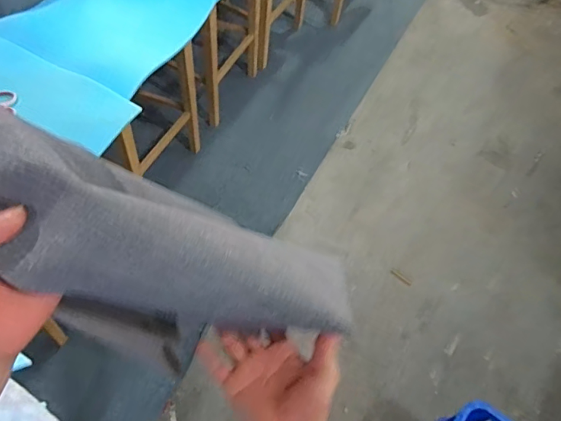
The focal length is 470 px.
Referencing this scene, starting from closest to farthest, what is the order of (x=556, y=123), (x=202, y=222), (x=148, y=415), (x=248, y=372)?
1. (x=202, y=222)
2. (x=248, y=372)
3. (x=148, y=415)
4. (x=556, y=123)

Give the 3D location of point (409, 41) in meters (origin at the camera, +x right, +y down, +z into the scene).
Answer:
(0.657, -0.869, 2.413)

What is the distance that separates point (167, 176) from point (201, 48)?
498mm

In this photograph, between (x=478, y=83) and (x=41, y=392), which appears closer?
(x=41, y=392)

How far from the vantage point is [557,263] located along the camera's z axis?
1.848 m

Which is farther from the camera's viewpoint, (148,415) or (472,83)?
(472,83)

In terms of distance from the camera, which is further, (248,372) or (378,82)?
(378,82)

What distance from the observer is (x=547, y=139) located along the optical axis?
2.145 meters

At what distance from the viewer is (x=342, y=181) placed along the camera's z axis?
75.99 inches

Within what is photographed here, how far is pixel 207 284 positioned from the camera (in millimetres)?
364

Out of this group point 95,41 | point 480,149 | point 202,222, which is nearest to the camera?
point 202,222

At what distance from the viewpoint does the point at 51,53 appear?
44.17 inches

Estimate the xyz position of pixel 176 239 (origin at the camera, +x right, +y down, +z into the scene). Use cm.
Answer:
(-7.7, 2.1, 34.0)

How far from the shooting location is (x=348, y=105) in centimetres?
212.5

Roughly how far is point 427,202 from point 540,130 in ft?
2.456

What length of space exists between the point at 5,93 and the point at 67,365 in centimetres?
82.6

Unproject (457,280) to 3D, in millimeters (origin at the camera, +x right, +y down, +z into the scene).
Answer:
(619, 246, 1690)

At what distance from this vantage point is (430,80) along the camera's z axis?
224.6 centimetres

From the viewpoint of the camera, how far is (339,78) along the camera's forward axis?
2.233 metres

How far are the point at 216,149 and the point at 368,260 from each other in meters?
0.773

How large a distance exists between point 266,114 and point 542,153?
1222 millimetres

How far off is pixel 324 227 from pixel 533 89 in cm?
131.5

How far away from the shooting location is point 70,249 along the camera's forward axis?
30.4 centimetres
